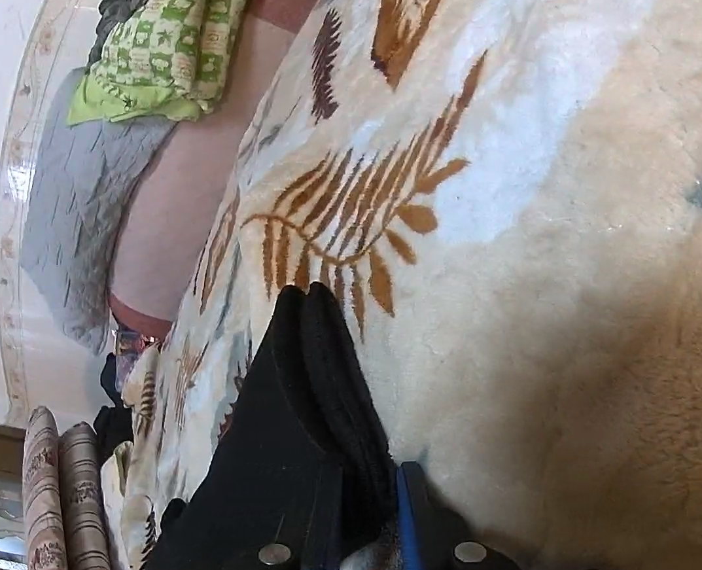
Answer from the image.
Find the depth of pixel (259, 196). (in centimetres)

26.3 centimeters

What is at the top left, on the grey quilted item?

It is a green and cream patterned cloth.

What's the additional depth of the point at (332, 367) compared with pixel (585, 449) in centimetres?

7.2 centimeters

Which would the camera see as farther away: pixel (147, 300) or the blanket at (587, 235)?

Pixel (147, 300)

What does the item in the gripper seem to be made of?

It seems to be made of soft fabric.

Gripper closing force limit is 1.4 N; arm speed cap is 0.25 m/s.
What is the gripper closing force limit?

The gripper closing force limit is 1.4 N.

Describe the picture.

A gripper holds folded black fabric over a fluffy cream blanket with brown leaf designs, with more fabrics and cushions against a tiled wall behind.

